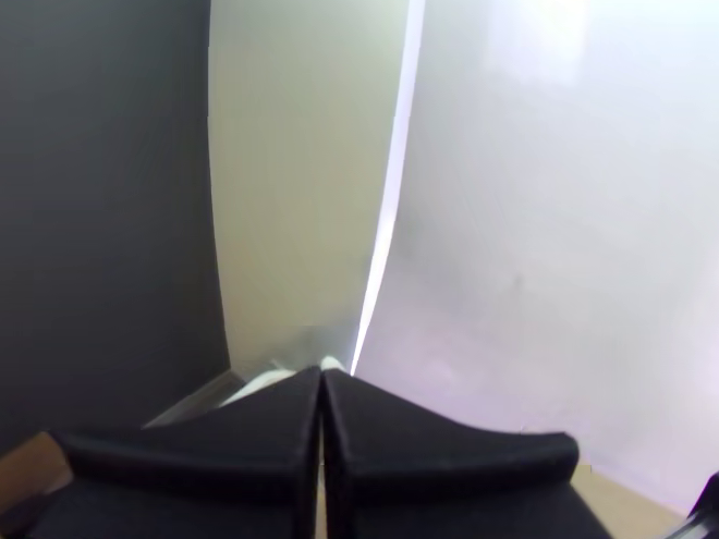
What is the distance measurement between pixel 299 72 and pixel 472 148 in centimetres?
37.8

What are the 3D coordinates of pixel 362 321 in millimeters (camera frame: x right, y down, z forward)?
(7, 115, 822)

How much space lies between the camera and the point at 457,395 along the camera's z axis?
734mm

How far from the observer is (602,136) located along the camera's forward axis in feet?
1.373

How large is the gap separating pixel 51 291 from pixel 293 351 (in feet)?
2.172

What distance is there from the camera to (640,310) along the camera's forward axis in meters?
0.461

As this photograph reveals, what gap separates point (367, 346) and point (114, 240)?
65.7cm

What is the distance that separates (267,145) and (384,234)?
13.47 inches

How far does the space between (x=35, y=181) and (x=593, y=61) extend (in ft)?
3.247

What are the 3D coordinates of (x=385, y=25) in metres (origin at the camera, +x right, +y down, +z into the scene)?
(0.053, -0.407, 0.534)

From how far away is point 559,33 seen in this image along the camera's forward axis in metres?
0.393

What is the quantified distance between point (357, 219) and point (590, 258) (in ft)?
1.418

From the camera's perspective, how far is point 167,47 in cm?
68.3

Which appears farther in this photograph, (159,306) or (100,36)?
(159,306)

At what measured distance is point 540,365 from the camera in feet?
1.963

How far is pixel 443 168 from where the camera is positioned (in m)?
0.585

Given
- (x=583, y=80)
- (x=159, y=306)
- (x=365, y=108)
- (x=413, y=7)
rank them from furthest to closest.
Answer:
(x=159, y=306) > (x=365, y=108) > (x=413, y=7) > (x=583, y=80)

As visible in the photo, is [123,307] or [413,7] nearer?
[413,7]

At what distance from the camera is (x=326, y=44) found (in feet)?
2.004

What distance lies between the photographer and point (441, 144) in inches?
22.46

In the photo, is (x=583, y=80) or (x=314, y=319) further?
(x=314, y=319)

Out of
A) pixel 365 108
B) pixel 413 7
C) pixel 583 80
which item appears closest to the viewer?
pixel 583 80

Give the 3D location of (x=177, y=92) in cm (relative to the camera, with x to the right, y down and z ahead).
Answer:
(-43.2, -43.9, 76.5)
